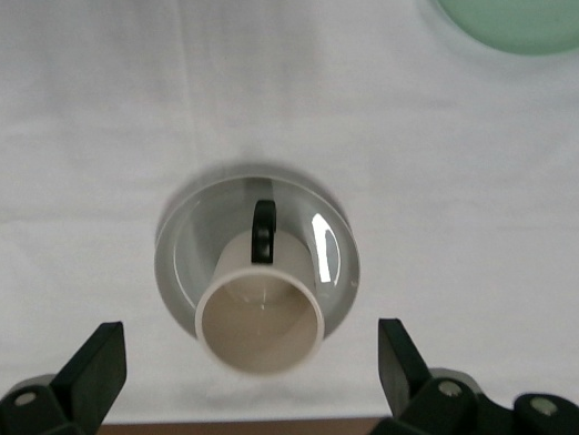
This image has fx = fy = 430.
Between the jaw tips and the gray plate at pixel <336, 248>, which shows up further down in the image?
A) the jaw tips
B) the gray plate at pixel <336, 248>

A

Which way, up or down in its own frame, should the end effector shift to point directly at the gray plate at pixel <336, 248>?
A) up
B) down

B

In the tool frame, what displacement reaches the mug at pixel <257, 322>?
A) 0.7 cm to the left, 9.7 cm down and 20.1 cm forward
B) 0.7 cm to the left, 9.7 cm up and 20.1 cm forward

A

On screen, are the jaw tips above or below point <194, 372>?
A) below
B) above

B

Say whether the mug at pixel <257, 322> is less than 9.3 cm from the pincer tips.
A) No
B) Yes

A

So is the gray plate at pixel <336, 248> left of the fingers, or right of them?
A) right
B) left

A

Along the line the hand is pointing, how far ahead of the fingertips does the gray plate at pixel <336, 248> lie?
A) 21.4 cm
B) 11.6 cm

A

